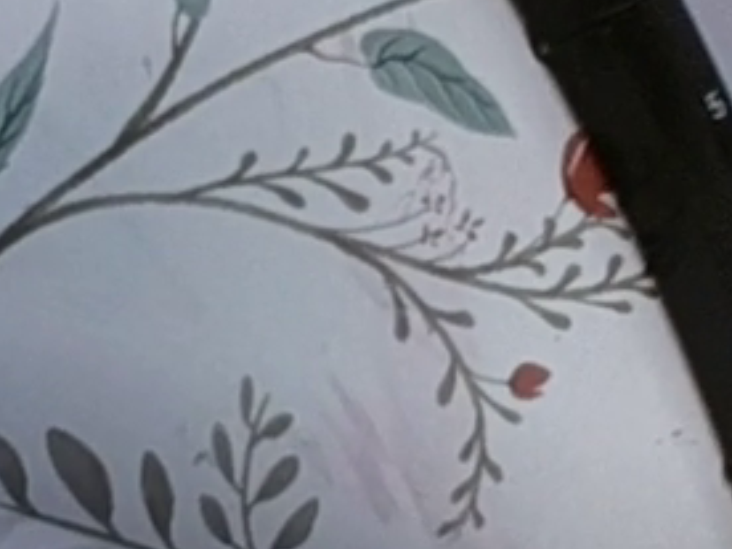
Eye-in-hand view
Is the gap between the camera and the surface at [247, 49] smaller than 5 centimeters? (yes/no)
No
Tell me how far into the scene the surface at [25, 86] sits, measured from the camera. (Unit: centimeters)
9.2
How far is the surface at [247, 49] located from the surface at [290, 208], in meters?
0.020
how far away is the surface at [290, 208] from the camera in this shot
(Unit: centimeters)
10.4
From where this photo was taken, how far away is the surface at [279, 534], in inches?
4.0
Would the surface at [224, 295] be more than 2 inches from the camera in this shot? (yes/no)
Yes
